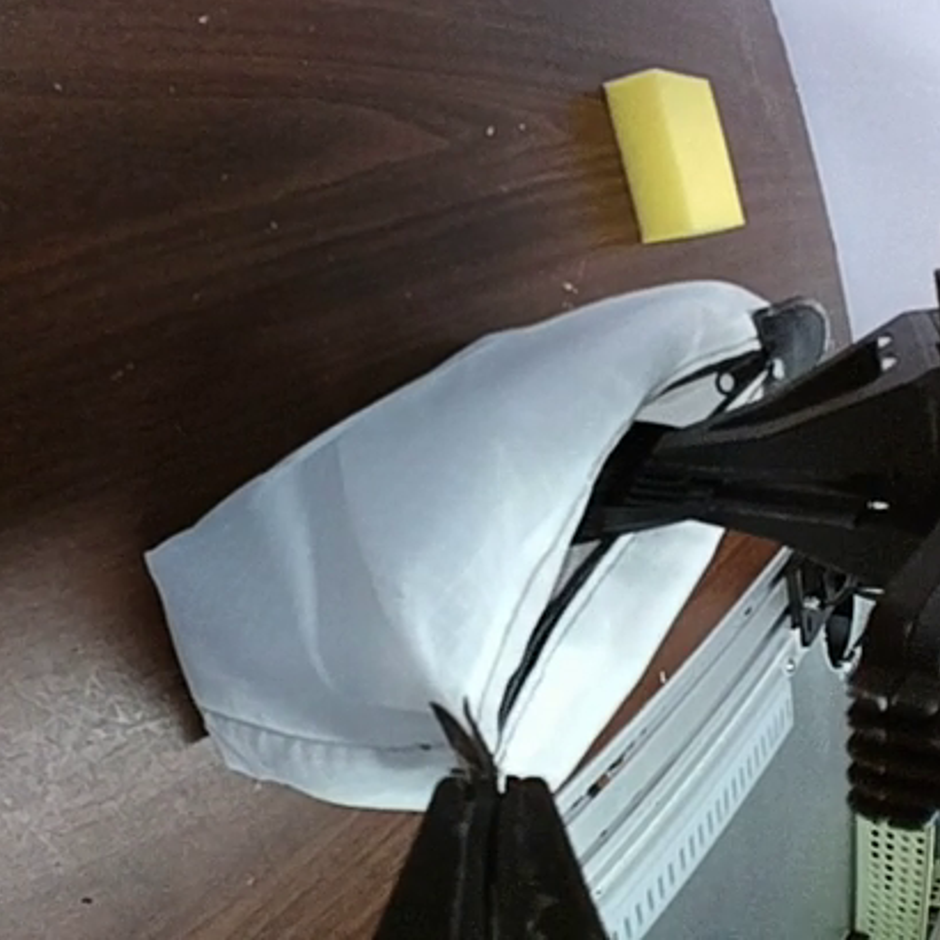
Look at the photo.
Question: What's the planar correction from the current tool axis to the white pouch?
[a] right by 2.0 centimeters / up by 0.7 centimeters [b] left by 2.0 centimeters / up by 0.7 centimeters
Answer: [b] left by 2.0 centimeters / up by 0.7 centimeters

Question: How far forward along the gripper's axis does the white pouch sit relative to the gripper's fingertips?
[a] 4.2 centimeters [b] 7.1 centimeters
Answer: [a] 4.2 centimeters

